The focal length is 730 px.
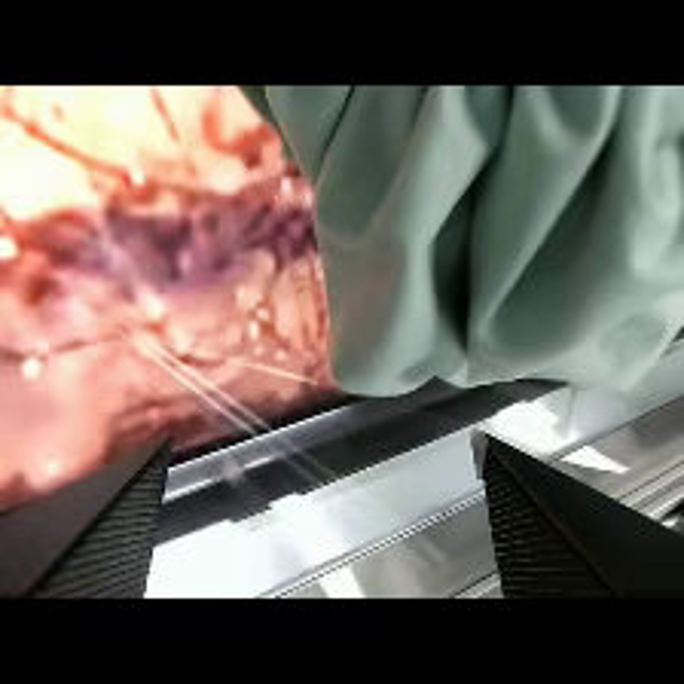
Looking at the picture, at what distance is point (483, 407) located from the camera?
12.83 inches

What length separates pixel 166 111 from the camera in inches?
8.63

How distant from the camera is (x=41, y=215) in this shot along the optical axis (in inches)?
8.15

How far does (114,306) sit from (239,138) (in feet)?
0.22

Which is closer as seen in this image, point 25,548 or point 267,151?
point 25,548

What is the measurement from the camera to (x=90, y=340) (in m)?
0.22

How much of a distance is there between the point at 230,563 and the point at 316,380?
0.243 feet

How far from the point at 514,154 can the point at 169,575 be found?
0.616ft

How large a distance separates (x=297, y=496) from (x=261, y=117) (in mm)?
137

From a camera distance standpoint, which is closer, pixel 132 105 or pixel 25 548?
pixel 25 548

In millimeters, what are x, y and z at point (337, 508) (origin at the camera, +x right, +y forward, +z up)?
(7, 291, -61)

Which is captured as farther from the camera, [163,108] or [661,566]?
[163,108]

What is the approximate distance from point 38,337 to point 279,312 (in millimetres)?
82

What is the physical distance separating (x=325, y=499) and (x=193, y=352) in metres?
0.08

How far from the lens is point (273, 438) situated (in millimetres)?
268

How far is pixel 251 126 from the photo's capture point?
0.772 feet

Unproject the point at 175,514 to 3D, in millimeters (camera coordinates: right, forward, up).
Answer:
(-49, 251, -55)

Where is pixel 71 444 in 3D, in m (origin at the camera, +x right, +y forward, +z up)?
(-0.077, 0.229, -0.028)

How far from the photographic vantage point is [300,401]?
0.27m

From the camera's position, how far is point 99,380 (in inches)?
8.95

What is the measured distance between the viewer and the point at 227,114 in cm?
23.0
